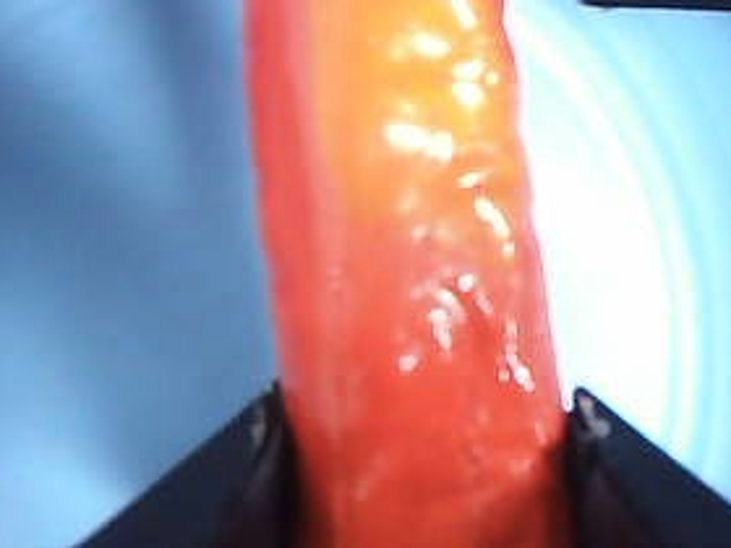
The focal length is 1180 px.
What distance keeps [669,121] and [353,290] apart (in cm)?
16.1

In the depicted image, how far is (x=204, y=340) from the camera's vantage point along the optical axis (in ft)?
0.765

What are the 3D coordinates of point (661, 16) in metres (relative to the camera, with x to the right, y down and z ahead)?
(0.065, -0.056, 0.253)

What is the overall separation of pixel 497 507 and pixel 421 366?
0.050ft

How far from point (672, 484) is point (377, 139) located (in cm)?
4.3

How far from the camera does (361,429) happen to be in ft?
0.378

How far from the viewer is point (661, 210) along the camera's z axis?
258 mm

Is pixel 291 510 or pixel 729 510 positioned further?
pixel 291 510

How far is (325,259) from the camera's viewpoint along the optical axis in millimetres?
118

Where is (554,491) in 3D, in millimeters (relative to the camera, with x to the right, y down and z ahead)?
(19, 21, 118)

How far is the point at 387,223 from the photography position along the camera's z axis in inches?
4.57

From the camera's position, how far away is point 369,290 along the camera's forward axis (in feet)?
0.380

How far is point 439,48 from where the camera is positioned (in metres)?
0.119

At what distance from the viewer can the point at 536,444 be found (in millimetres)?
117

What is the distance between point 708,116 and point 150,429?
135 mm

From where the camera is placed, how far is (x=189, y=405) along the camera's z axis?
0.231 metres

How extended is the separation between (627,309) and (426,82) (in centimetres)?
15.0

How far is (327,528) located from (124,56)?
13.9 centimetres

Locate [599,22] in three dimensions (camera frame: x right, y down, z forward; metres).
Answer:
(0.051, -0.055, 0.255)
